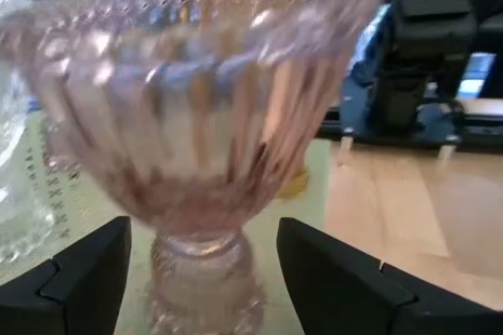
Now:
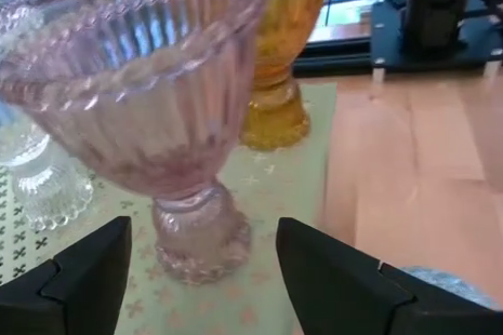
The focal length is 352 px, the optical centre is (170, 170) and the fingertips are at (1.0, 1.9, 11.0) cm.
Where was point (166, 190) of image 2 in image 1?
[176, 225]
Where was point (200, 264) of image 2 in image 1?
[199, 326]
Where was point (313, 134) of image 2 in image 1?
[310, 189]
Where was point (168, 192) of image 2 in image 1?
[178, 229]
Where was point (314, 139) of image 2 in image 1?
[311, 194]
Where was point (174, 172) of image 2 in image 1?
[195, 205]
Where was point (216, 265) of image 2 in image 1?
[216, 332]
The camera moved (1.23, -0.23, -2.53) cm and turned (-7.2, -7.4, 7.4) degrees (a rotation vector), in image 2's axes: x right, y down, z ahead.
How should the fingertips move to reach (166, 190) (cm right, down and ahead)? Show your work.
In image 1: (176, 225)
Lens distortion: small
Corrected for the turn = (176, 225) rotated by (7.2, 7.4, -7.4) degrees = (226, 177)
Shift in x = 226 − 166 = 60 px
Pixels from centre = 226 − 170 = 56 px
Depth = (focal length × move right − pixels from centre × move ahead) / shift = (352 × 1.23 − 56 × (-2.53)) / 60 = (432.96 − (-141.68)) / 60 = 574.64 / 60 = 9.6 cm
Right of the camera = (x − centre x) × depth / focal length = (166 − 170) × 9.6 / 352 = -0.1 cm
Down from the camera = (y − centre y) × depth / focal length = (190 − 170) × 9.6 / 352 = 0.5 cm
Offset = (right, down, depth) − fingertips = (-0.1, 0.5, 9.6) − (1.0, 1.9, 11.0) = (-1.1, -1.4, -1.4) cm
Would closing now pinch that exact spot? maybe
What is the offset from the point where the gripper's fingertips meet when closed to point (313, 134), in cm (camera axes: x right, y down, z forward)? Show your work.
In image 1: (310, 189)
Lens distortion: small
Corrected for the turn = (310, 189) rotated by (7.2, 7.4, -7.4) degrees = (365, 122)
Shift in x = 365 − 313 = 52 px
Pixels from centre = 365 − 170 = 195 px
Depth = (focal length × move right − pixels from centre × move ahead) / shift = (352 × 1.23 − 195 × (-2.53)) / 52 = (432.96 − (-493.35)) / 52 = 926.31 / 52 = 17.8 cm
Right of the camera = (x − centre x) × depth / focal length = (313 − 170) × 17.8 / 352 = 7.2 cm
Down from the camera = (y − centre y) × depth / focal length = (134 − 170) × 17.8 / 352 = -1.8 cm
Offset = (right, down, depth) − fingertips = (7.2, -1.8, 17.8) − (1.0, 1.9, 11.0) = (6.2, -3.7, 6.8) cm
Would closing now pinch that exact spot? no
